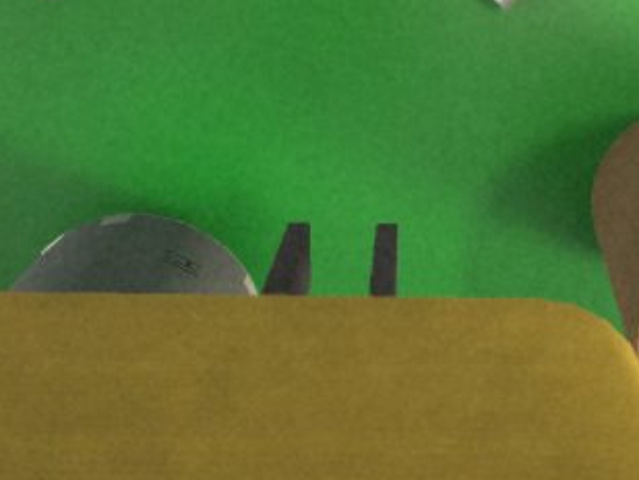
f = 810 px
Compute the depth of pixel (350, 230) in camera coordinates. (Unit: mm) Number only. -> 224
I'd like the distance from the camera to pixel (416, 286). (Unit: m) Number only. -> 0.230
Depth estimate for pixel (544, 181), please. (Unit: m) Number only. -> 0.215
